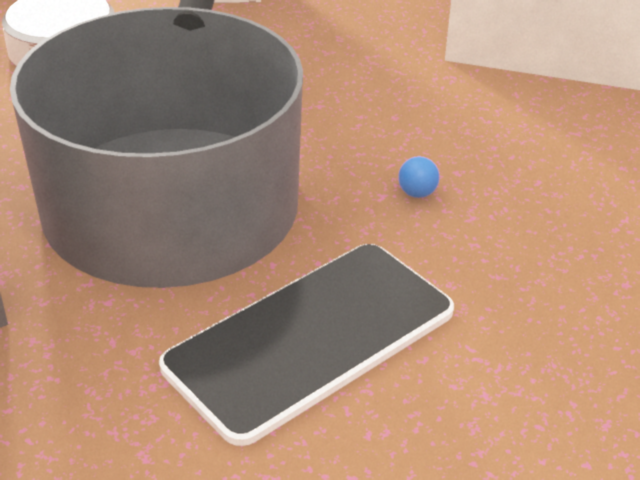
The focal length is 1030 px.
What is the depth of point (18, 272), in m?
0.609
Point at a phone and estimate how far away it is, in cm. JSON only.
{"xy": [303, 342], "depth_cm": 55.6}
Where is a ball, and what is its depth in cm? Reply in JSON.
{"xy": [418, 177], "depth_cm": 65.4}
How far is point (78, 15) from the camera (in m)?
0.784
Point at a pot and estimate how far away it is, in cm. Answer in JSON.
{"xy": [162, 108], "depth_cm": 71.1}
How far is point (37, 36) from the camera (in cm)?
75.9
